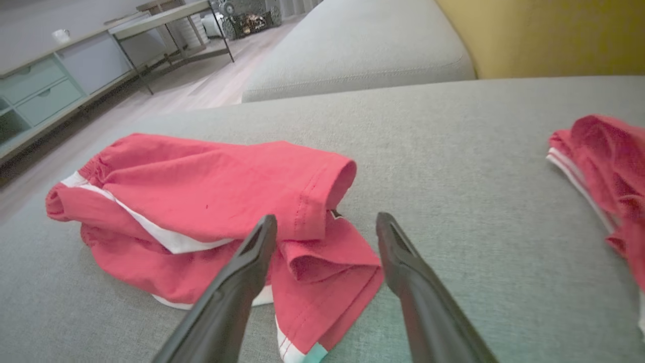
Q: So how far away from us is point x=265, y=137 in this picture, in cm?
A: ~32.4 cm
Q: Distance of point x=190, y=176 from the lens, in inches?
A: ~8.2 in
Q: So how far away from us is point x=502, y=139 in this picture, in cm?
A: ~23.2 cm
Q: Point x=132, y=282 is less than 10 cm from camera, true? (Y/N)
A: N
